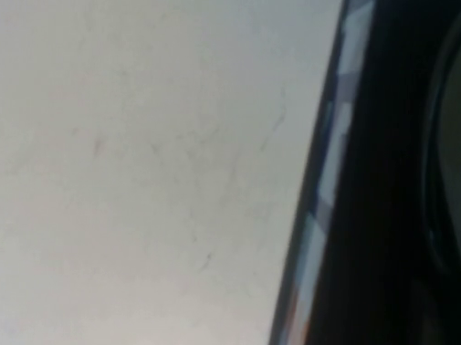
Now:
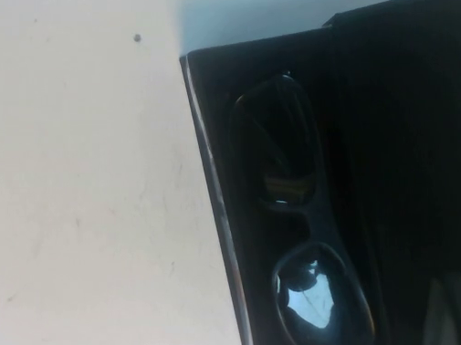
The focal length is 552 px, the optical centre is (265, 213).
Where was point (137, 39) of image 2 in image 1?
out of view
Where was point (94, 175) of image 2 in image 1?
[143, 62]
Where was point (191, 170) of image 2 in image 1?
[290, 108]
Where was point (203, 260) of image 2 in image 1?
[256, 249]
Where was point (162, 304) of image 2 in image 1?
[174, 290]
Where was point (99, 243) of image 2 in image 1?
[114, 167]
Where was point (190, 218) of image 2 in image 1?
[261, 181]
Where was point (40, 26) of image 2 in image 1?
out of view
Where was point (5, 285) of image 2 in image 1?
out of view
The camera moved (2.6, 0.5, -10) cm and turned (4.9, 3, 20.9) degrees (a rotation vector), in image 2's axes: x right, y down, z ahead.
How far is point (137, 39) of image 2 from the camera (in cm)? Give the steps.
Match in image 1: out of view, so can't triangulate
Depth ≈ 26.5 cm
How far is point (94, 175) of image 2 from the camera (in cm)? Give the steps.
Match in image 1: (143, 62)
Lens distortion: small
With the camera's turn undone = (143, 62) rotated by (-4.9, -3, -20.9) degrees = (77, 167)
Shift in x = 77 - 94 = -17 px
Pixels from centre = 77 - 265 = -188 px
Depth = (focal length · move right - pixels from centre · move ahead) / shift = (552 · 2.6 - (-188) · (-10)) / (-17) = (1435.2 - 1880) / (-17) = -444.8 / (-17) = 26.2 cm
